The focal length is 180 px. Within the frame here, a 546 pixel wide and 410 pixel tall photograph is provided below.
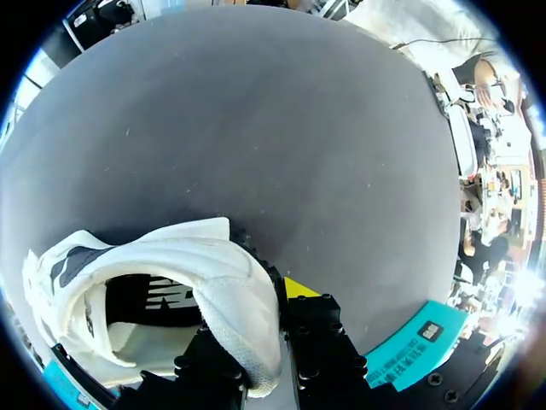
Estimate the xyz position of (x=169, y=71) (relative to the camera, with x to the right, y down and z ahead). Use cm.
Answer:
(-11.2, -15.1, 13.0)

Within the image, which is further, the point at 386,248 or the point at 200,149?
the point at 386,248

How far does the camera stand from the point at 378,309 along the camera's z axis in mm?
218

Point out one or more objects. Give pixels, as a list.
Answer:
- dark insole [154,299]
- shoe [171,283]

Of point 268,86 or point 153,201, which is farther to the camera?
point 268,86

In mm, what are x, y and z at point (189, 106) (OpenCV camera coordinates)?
(-79, -99, 141)

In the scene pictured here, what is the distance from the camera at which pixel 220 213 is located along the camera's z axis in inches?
6.06

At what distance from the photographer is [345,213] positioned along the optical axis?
0.19 metres

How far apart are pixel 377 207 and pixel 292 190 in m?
0.12

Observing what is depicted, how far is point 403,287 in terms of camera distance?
23.5cm

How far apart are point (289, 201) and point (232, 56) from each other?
7.01 inches

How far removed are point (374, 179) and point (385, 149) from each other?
0.178 ft

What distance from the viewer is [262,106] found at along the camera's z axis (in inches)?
6.27

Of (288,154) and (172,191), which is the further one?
(288,154)

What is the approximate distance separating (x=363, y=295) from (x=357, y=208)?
122mm

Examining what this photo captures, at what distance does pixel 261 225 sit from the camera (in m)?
0.16

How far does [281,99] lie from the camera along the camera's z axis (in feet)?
0.54

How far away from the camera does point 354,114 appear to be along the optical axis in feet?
0.62
